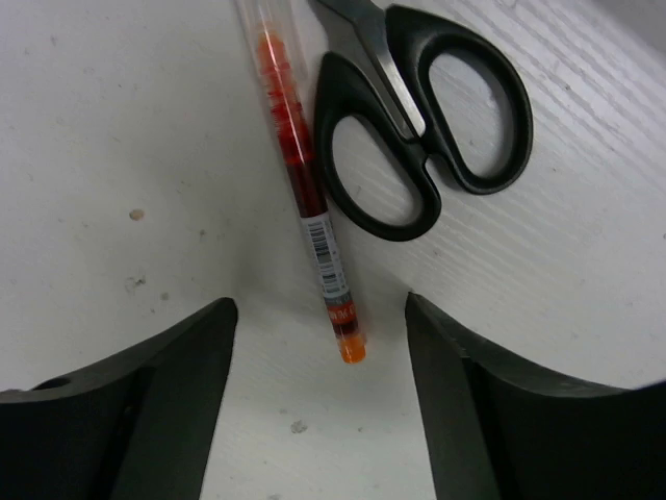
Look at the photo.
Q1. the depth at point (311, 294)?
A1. around 15.2 cm

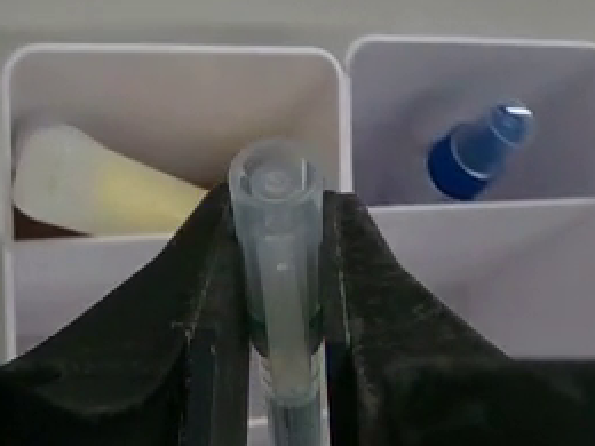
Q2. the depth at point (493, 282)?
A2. around 35.5 cm

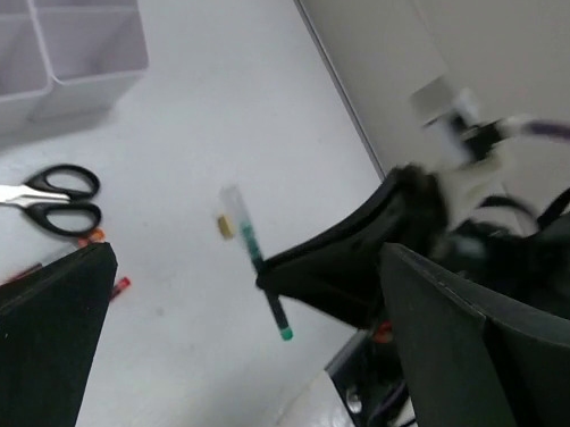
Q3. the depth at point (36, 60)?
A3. around 31.0 cm

